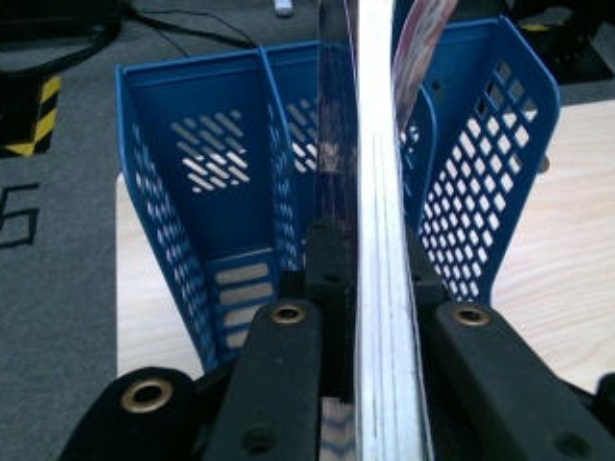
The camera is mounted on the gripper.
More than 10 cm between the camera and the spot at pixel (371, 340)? nope
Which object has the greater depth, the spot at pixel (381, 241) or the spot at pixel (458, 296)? The spot at pixel (458, 296), I'd say.
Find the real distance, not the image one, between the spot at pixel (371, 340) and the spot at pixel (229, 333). Close to 39.2 cm.
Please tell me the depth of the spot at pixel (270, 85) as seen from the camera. I'd estimate 23.9 cm.
